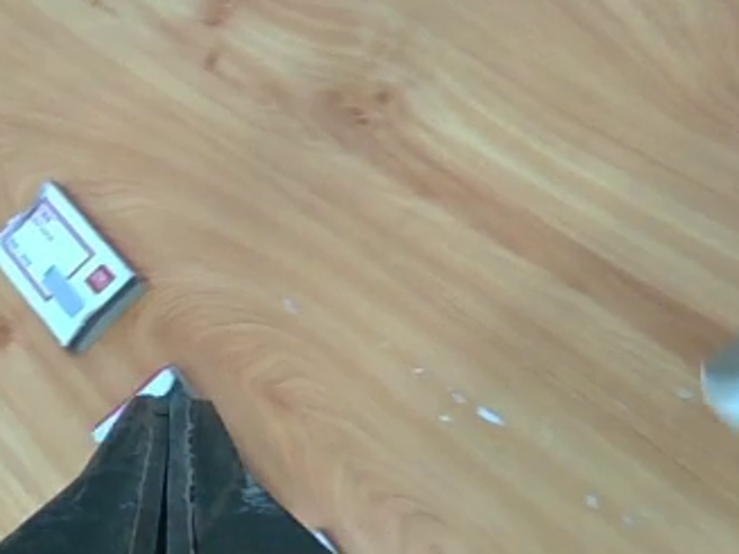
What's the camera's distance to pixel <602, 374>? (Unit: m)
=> roughly 0.308 metres
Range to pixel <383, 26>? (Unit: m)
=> roughly 0.378 metres
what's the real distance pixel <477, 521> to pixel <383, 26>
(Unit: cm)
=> roughly 18.7 centimetres
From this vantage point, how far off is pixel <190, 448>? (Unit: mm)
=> roughly 116 millimetres
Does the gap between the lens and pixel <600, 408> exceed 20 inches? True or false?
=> false
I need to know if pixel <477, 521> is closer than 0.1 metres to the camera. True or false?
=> false
